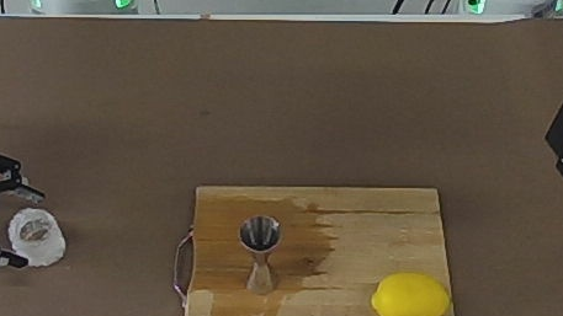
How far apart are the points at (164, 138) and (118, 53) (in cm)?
19.3
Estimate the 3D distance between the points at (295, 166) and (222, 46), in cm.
26.0
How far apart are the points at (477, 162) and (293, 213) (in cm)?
28.1
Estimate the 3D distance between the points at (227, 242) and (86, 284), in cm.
18.5
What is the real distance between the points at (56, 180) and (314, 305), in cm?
40.6
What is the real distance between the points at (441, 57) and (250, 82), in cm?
30.8
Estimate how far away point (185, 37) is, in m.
1.222
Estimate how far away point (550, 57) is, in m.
1.197
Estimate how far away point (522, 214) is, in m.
1.029
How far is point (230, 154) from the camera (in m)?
1.084
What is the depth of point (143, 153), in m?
1.080
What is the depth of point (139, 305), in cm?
94.3
